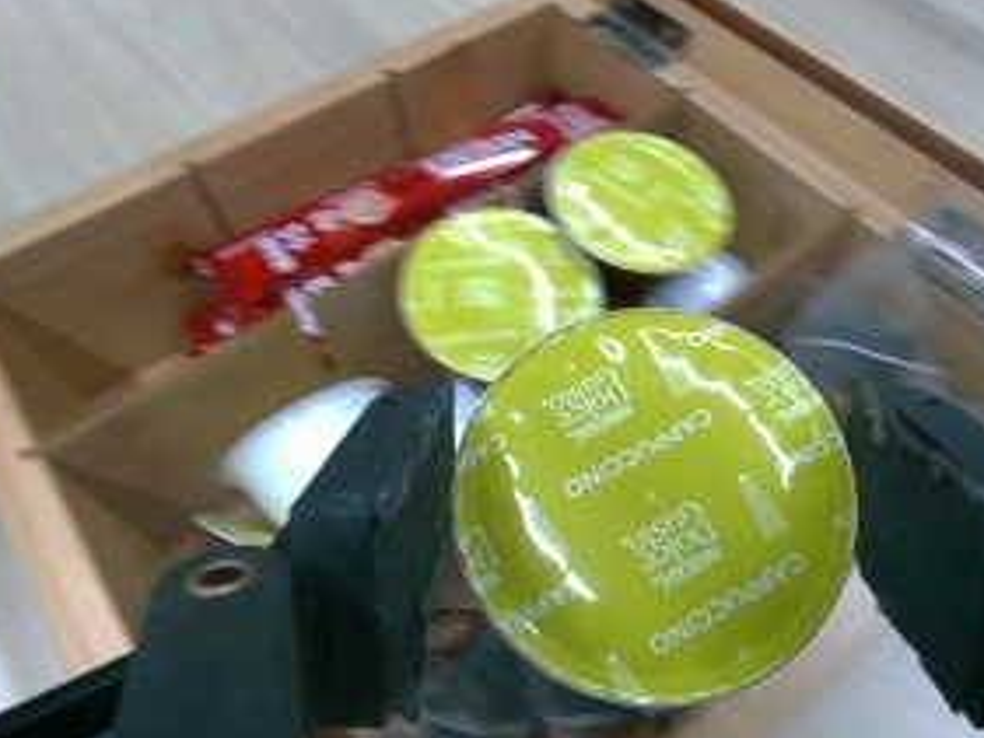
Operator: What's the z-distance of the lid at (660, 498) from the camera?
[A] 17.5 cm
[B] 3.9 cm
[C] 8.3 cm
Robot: [C]
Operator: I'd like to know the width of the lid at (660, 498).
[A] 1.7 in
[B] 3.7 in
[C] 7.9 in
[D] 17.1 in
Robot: [A]
